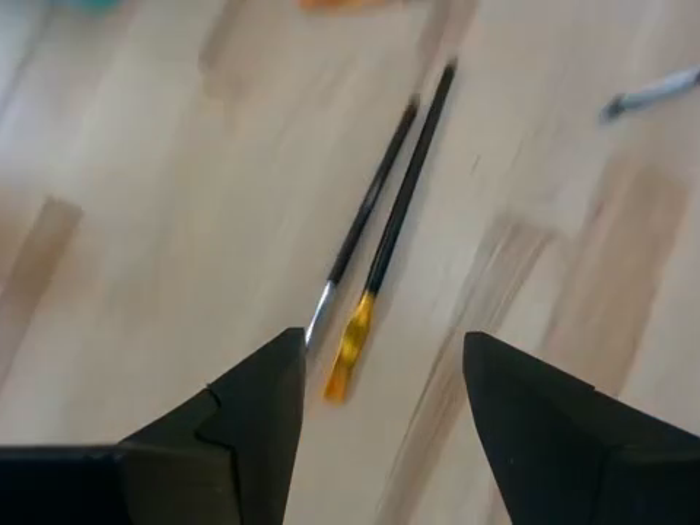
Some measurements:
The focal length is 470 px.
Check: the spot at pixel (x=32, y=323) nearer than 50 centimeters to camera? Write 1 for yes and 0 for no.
1
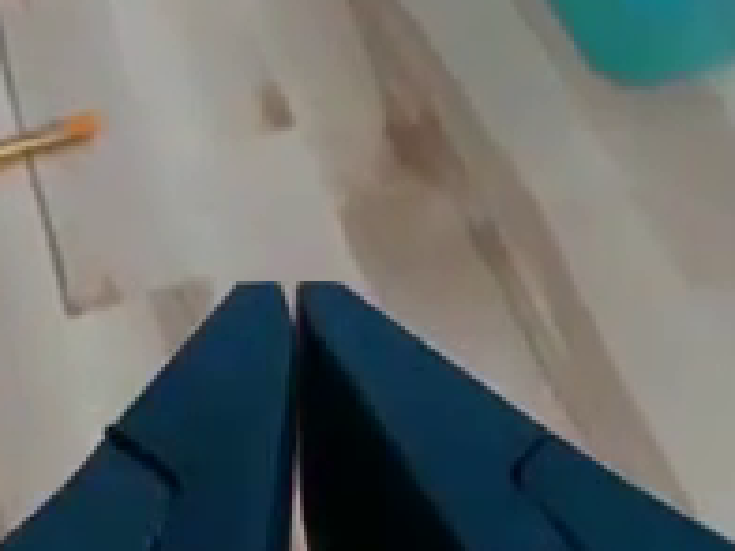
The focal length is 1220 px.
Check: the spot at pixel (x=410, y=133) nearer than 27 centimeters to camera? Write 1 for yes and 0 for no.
0
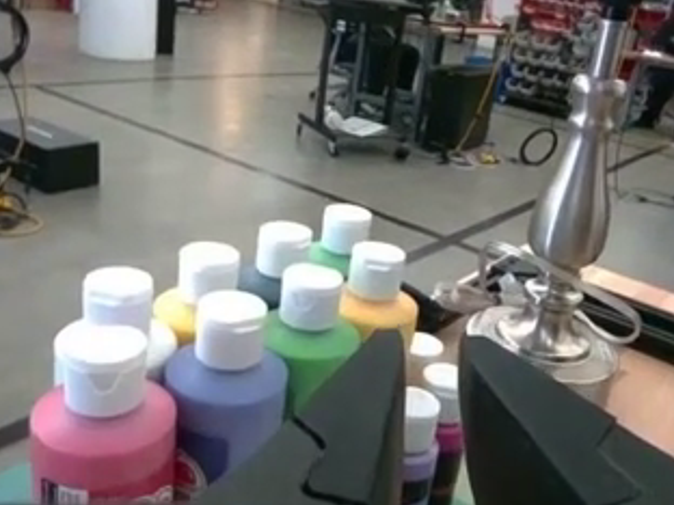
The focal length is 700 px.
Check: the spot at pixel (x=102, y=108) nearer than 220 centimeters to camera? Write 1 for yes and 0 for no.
0
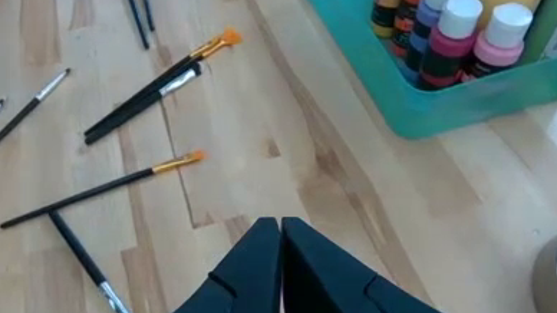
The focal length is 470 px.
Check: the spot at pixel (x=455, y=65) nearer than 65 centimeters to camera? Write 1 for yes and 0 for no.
1
